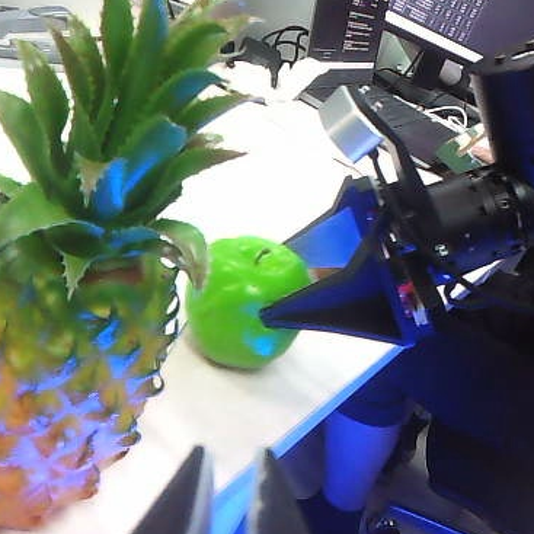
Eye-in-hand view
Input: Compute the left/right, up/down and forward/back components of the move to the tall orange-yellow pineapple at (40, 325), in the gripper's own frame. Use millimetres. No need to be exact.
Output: 74 mm to the left; 60 mm down; 99 mm forward
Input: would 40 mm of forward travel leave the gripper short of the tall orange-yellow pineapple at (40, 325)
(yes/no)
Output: yes
